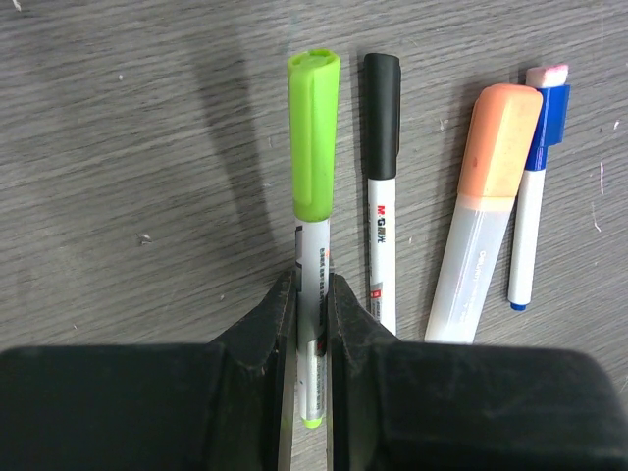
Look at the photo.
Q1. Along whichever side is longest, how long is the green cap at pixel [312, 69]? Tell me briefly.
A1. It's 1.6 in long.

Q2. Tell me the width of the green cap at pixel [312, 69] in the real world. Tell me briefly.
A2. I'd say 0.4 in.

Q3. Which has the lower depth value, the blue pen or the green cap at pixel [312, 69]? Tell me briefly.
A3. That's the green cap.

